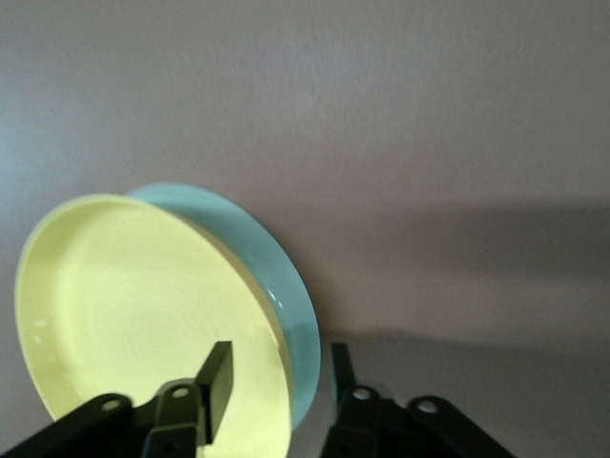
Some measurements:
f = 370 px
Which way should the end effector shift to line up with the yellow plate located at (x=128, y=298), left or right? Left.
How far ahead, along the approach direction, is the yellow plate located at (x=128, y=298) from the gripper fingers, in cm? Approximately 5.3 cm.
